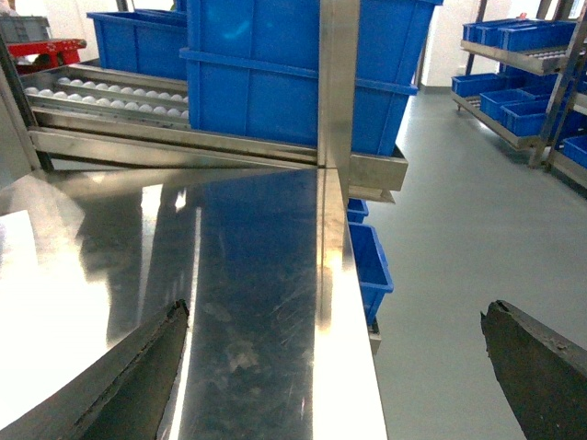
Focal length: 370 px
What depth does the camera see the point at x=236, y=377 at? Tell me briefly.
The camera is 12.5 inches from the point at x=236, y=377.
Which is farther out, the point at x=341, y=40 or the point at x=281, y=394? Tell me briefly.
The point at x=341, y=40, I'd say.
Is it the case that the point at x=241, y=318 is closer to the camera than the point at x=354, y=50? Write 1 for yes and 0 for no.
1
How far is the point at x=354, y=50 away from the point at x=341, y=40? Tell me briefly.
My estimate is 1.1 inches.
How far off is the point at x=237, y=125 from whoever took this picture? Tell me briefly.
Roughly 31.7 inches.
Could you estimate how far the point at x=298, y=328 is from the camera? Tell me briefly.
Its depth is about 14.4 inches.
